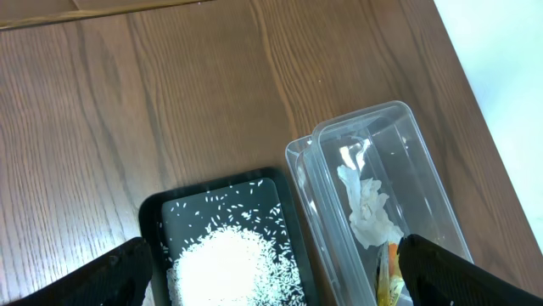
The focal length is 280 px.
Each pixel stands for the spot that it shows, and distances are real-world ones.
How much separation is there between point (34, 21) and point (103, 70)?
11.6 cm

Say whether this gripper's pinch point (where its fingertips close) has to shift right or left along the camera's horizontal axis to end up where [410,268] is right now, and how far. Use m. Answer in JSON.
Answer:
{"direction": "right", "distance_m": 0.042}

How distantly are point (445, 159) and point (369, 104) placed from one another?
16.2 cm

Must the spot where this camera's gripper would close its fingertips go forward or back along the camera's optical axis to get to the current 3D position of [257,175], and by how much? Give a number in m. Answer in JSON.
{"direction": "forward", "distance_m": 0.302}

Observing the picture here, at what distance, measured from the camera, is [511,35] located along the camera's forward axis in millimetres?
427

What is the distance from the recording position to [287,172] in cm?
40.7

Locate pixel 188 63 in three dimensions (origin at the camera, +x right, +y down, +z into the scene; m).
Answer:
(-0.129, -0.137, 0.418)

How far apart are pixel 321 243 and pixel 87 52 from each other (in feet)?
1.43

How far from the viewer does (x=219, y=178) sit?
0.39 metres

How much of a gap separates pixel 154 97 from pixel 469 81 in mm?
551

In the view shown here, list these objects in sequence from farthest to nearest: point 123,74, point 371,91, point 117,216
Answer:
point 371,91, point 123,74, point 117,216

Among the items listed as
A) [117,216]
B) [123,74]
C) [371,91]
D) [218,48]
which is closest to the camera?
[117,216]

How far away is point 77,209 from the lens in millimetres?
353

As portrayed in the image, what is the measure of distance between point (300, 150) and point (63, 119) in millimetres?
333

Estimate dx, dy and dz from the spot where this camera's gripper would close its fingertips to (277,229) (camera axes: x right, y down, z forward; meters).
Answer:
(0.007, 0.073, 0.292)

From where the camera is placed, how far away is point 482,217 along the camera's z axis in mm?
455

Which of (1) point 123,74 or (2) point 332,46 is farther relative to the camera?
(2) point 332,46

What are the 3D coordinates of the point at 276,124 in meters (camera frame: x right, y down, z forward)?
(0.004, -0.044, 0.422)

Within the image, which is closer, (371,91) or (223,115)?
(223,115)

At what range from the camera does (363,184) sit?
390 millimetres

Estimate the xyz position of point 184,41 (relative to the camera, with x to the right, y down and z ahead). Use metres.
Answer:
(-0.137, -0.173, 0.423)

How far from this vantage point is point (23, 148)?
35.6cm

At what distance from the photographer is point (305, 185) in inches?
15.83

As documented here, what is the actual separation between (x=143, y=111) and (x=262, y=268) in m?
0.28

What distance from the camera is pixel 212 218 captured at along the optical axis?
37.6 cm

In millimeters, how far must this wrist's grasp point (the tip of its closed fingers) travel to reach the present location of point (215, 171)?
308

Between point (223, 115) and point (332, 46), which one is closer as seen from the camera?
point (223, 115)
